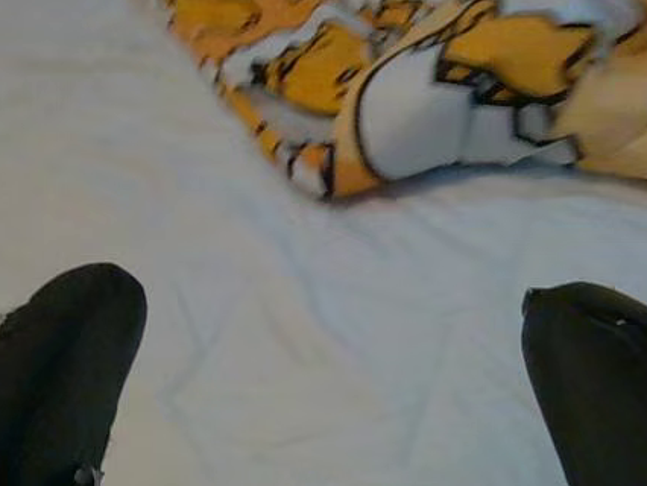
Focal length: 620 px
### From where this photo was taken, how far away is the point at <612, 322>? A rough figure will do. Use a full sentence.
Looking through the camera, the point at <612, 322> is about 8 centimetres away.

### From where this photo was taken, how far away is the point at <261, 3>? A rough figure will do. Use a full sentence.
Looking through the camera, the point at <261, 3> is about 63 centimetres away.

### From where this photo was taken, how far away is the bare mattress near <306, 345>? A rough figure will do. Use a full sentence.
Looking through the camera, the bare mattress near <306, 345> is about 33 centimetres away.

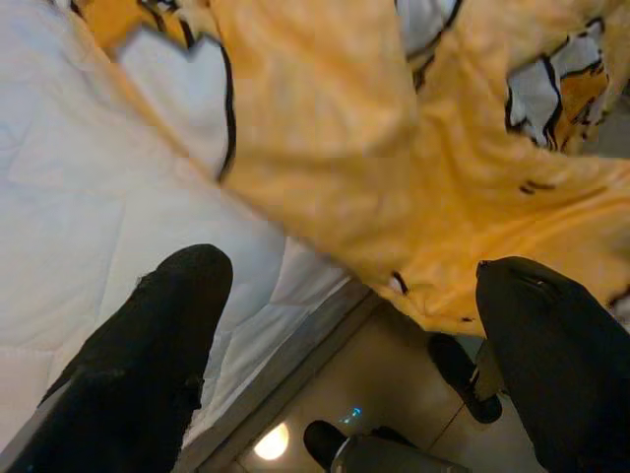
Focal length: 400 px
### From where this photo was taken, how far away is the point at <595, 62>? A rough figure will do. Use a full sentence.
Looking through the camera, the point at <595, 62> is about 40 centimetres away.

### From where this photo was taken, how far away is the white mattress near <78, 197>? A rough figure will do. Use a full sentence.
Looking through the camera, the white mattress near <78, 197> is about 28 centimetres away.

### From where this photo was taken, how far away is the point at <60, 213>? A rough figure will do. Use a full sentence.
Looking through the camera, the point at <60, 213> is about 28 centimetres away.

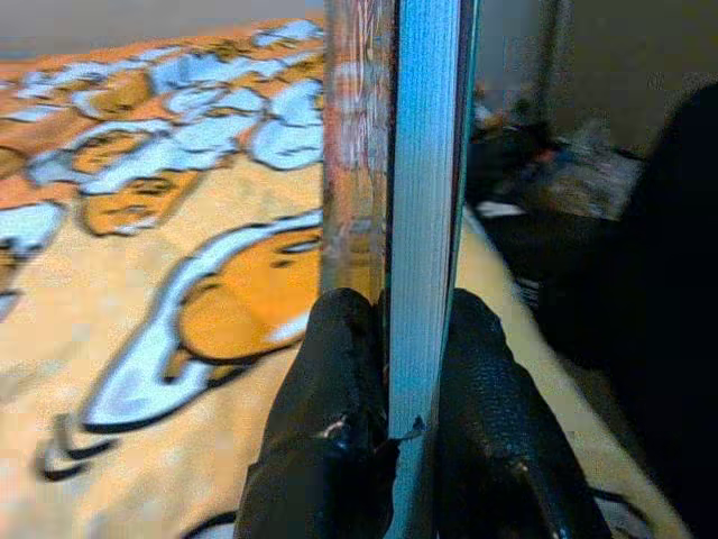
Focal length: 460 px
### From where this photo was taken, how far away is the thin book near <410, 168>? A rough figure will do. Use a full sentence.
Looking through the camera, the thin book near <410, 168> is about 6 centimetres away.

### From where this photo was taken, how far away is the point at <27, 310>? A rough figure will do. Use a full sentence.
Looking through the camera, the point at <27, 310> is about 37 centimetres away.

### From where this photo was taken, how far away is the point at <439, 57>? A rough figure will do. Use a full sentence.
Looking through the camera, the point at <439, 57> is about 6 centimetres away.

